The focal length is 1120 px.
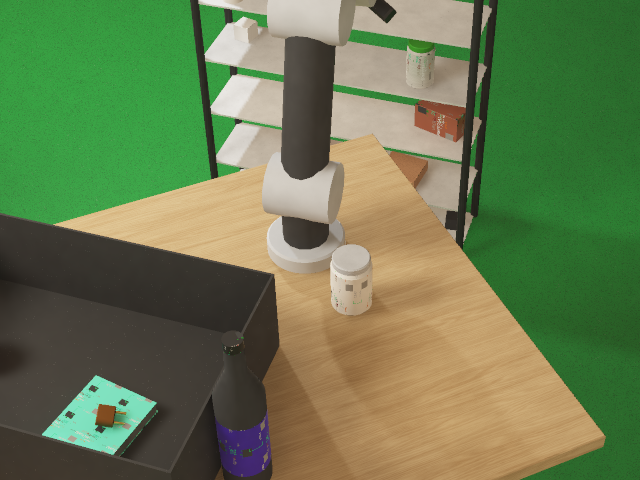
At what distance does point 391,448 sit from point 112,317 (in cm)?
55.3

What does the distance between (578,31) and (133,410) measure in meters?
2.73

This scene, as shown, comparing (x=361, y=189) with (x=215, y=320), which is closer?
(x=215, y=320)

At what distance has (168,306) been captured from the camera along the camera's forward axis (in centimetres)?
191.4

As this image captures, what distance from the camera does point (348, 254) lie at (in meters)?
1.89

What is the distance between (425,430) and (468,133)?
123.7cm

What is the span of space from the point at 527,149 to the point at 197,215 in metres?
1.64

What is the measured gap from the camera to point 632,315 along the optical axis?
2968 mm

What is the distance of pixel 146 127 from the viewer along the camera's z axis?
3633mm

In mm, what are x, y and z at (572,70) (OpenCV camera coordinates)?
(862, -578, 3809)

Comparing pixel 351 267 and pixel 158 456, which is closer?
pixel 158 456

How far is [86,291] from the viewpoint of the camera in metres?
1.96

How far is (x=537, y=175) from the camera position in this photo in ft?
11.17

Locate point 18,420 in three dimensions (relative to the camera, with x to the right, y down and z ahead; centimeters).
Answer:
(-48.2, 28.9, 178.5)

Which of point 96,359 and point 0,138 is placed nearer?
point 96,359

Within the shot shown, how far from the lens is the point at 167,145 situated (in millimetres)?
3560

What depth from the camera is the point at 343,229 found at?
80.88 inches

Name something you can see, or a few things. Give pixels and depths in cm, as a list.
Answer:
- jar (351, 279): 187.3 cm
